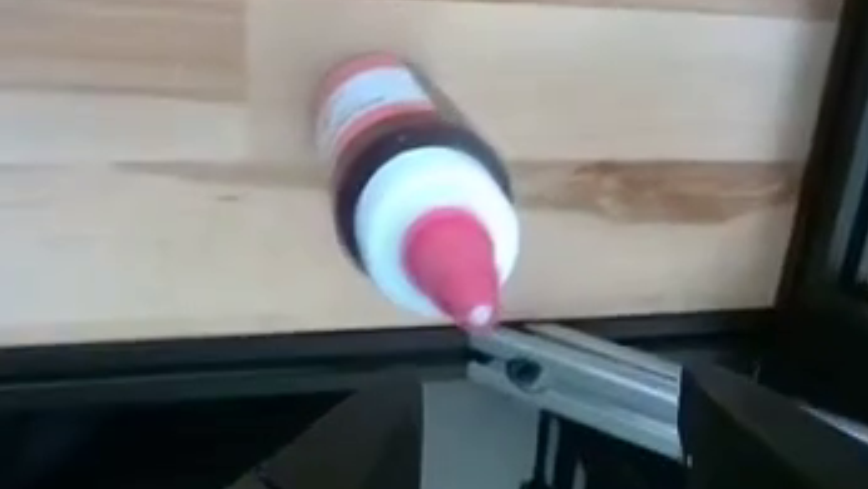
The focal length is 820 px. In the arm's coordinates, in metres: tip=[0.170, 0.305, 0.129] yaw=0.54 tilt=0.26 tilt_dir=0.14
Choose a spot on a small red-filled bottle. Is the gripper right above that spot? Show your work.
Small red-filled bottle: at (427, 216)
Going straight down, the gripper lands at: (501, 282)
Offset right in the picture ≈ -0.012 m
Offset up in the picture ≈ 0.012 m
Picture right, in the arm's axes = (cos(yaw), sin(yaw)) = (cos(0.54), sin(0.54)) = (0.858, 0.514)
Picture up, in the arm's axes = (-sin(yaw), cos(yaw)) = (-0.514, 0.858)
Move = offset right · picture right + offset up · picture up = -0.012 · (0.858, 0.514) + 0.012 · (-0.514, 0.858) = (-0.016, 0.004) m
New position = tip + move = (0.170, 0.305) + (-0.016, 0.004) = (0.154, 0.309) m
Length of the move = √((-0.016)² + 0.004²) = 0.016 m
Lined up (within 0.02 m)? 0.016 < 0.02, so yes
